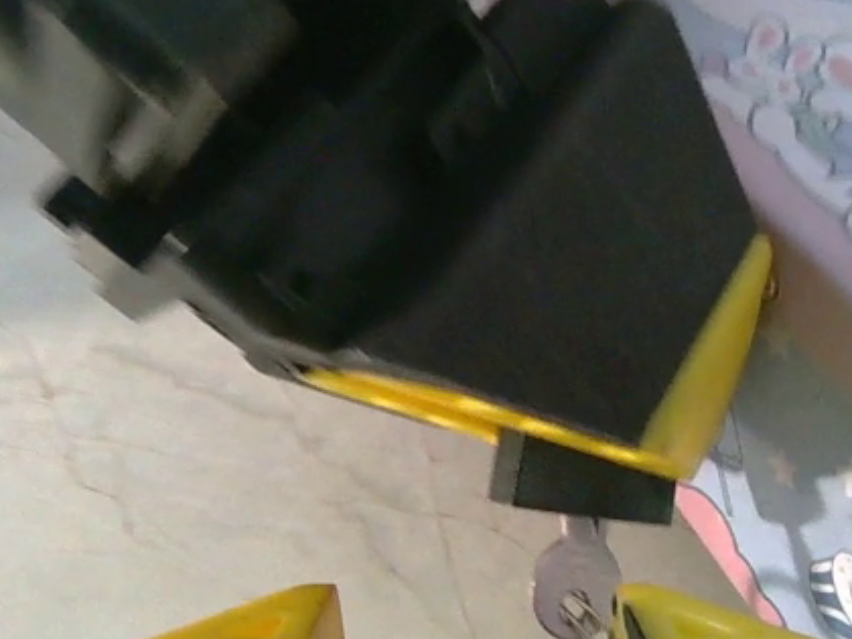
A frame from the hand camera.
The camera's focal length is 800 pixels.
1. If we drive the gripper forward 0.061 meters, do the fingertips stop short of the point where they'd be even with the padlock?
(1) No
(2) Yes
1
2. Is the padlock misaligned with the gripper's pointing axis by more than 0.029 meters?
(1) Yes
(2) No
2
3. As pictured, are the gripper fingers to the left or the right of the key?
(1) left
(2) right
1
